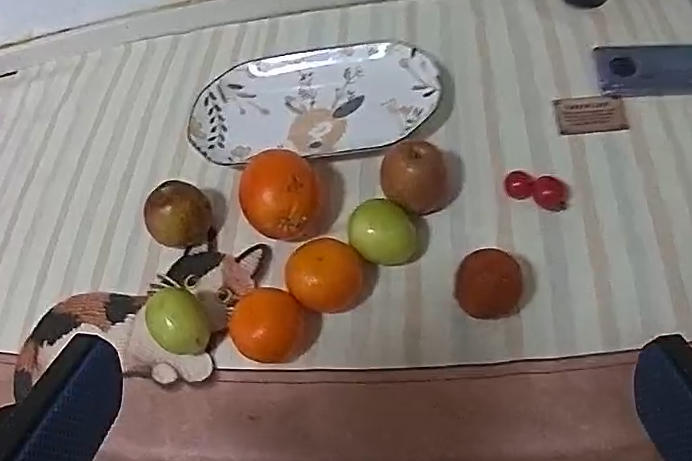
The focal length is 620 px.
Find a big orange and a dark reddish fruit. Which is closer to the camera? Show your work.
Big orange: at (280, 191), depth ≈ 53.4 cm
Dark reddish fruit: at (488, 281), depth ≈ 46.6 cm
Compare the depths: 46.6 < 53.4
Closer to the camera: dark reddish fruit
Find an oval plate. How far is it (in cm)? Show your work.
Position in the image: (320, 109)
Edge pixels: (187, 122), (444, 88)
Size in pixels = √((444 − 187)² + (122 − 88)²) = 259 px
Real size ≈ 28.4 cm
Depth = focal length × real size ÷ size in pixels = 620 × 28.4 ÷ 259 = 68.0 cm
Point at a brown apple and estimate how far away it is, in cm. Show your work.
Position in the image: (415, 176)
Edge pixels: (417, 139), (417, 216)
Size in pixels = 216 − 139 = 77 px
Real size ≈ 6.7 cm
Depth = focal length × real size ÷ size in pixels = 620 × 6.7 ÷ 77 = 53.9 cm
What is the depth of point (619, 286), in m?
0.484
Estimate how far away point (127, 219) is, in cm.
62.8
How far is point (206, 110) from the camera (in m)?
0.679
